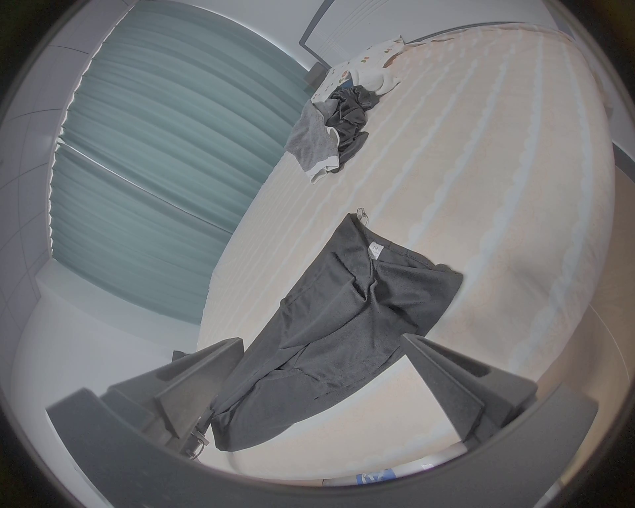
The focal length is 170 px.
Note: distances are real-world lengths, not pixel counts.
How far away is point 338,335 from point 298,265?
0.594ft

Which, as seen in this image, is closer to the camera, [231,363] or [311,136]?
[231,363]

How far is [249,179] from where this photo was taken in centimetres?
146.2

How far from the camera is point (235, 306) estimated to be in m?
0.553

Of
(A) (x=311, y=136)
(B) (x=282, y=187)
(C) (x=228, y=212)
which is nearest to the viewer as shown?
(A) (x=311, y=136)

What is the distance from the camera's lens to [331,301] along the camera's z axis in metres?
0.201

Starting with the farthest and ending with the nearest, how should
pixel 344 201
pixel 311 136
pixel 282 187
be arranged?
1. pixel 282 187
2. pixel 311 136
3. pixel 344 201

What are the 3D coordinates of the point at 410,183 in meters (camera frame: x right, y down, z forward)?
(0.129, -0.098, 0.211)

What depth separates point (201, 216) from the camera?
58.03 inches

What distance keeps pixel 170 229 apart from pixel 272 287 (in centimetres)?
174.5

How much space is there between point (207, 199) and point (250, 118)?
2.710 ft

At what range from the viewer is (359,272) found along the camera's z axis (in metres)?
0.208

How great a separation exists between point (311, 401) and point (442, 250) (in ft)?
0.761

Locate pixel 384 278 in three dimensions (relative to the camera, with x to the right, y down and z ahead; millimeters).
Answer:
(74, 27, 183)

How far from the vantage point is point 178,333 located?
183.3 centimetres

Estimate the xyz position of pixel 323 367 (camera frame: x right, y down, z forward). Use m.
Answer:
(0.008, 0.132, 0.178)

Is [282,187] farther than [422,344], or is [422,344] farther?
[282,187]

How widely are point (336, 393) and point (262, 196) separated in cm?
107.0

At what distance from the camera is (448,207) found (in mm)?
158

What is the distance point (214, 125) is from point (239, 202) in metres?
0.742

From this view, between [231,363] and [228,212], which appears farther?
[228,212]

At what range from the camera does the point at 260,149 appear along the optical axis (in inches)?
53.17

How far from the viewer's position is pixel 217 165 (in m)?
1.290
